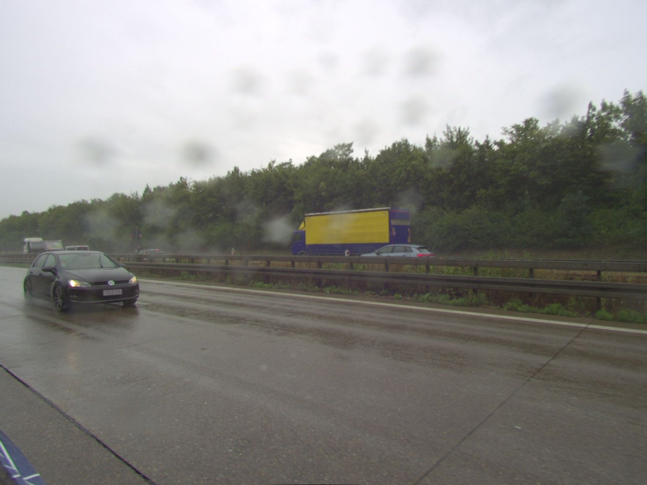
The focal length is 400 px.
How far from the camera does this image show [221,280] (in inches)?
664

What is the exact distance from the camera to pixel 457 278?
1034 centimetres

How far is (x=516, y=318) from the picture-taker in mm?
9153

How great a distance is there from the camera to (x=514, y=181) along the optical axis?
1363 inches

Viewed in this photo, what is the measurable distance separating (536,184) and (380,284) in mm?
28590

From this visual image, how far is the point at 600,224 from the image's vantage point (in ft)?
98.4

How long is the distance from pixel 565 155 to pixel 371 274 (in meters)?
27.8

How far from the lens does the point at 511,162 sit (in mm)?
36040

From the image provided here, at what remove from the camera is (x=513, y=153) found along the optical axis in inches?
1334

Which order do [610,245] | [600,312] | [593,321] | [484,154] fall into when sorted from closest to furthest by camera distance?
1. [593,321]
2. [600,312]
3. [610,245]
4. [484,154]

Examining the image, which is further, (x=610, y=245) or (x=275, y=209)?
(x=275, y=209)

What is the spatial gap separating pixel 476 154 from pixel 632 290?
31479 mm

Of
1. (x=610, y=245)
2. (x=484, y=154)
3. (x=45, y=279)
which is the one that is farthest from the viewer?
(x=484, y=154)

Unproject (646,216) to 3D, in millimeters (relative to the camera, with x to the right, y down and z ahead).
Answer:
(21934, -1737, 27684)

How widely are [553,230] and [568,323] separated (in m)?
25.4

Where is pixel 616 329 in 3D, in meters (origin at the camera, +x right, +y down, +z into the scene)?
(5.68, 1.64, 7.91)

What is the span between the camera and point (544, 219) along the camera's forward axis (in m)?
31.8

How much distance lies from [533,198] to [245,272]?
2861 cm

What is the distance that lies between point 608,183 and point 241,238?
40450 millimetres

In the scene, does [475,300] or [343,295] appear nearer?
[475,300]

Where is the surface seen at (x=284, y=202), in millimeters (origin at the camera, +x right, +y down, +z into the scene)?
(-5066, -5076, 52170)

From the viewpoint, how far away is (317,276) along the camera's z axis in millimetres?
13439
